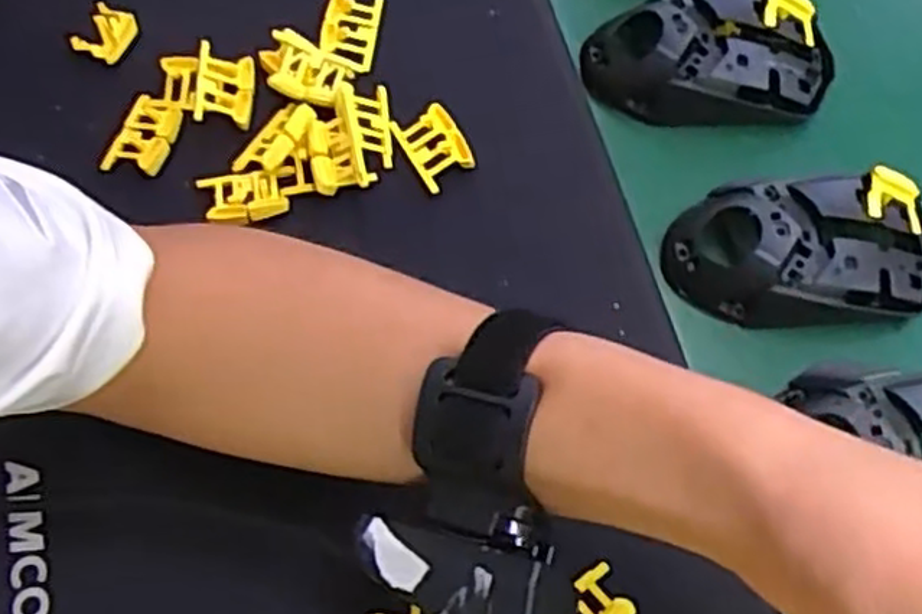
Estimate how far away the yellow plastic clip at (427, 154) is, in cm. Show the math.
Opposite edges: (391, 121), (438, 194)
Physical size ≈ 3.9 cm
Size in the image = √((438 - 391)² + (194 - 121)²) = 87 px
Focal length ≈ 950 px
Distance = focal length × physical size / size in the image = 950 × 3.9 / 87 = 42.6 cm
